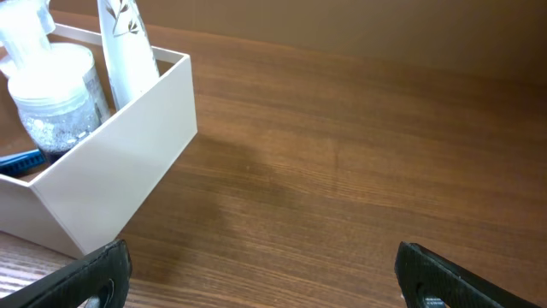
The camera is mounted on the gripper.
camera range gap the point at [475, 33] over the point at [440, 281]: 18in.
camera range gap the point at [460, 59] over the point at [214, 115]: 7in.
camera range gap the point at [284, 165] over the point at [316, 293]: 4in.
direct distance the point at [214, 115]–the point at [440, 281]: 14in.
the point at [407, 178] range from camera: 13in.
